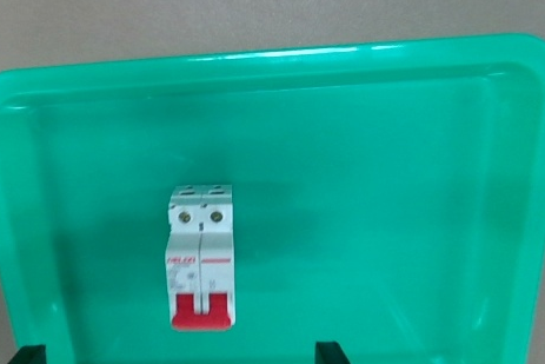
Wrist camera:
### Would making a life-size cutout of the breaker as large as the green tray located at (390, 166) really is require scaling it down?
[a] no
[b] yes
a

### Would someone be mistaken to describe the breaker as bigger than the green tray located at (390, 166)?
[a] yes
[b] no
a

